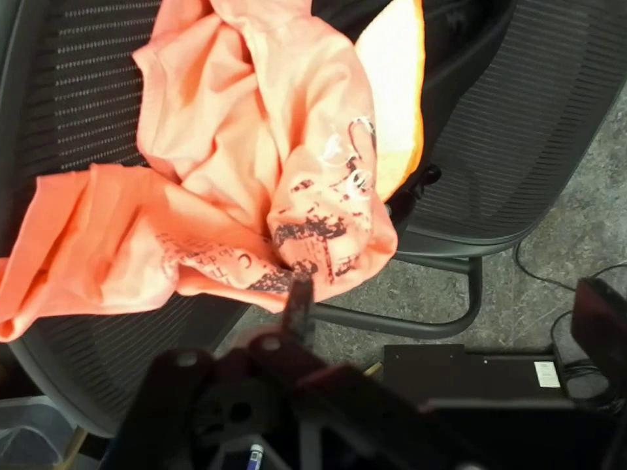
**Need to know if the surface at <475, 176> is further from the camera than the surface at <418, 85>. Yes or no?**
yes

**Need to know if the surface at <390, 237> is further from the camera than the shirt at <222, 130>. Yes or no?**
yes

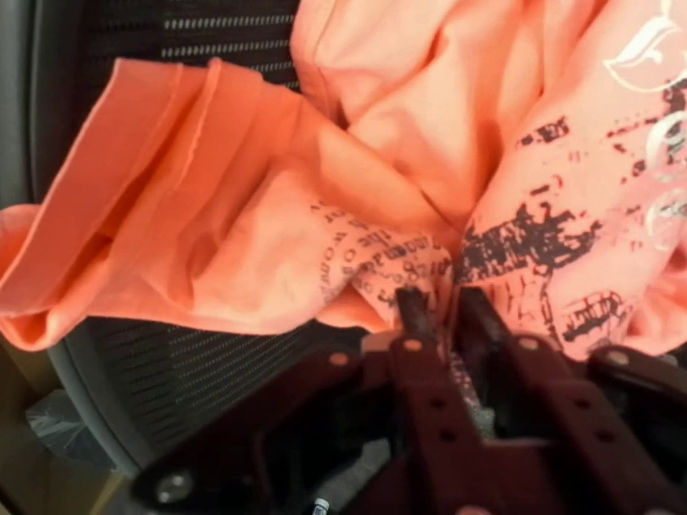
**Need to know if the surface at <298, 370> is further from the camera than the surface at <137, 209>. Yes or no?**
no

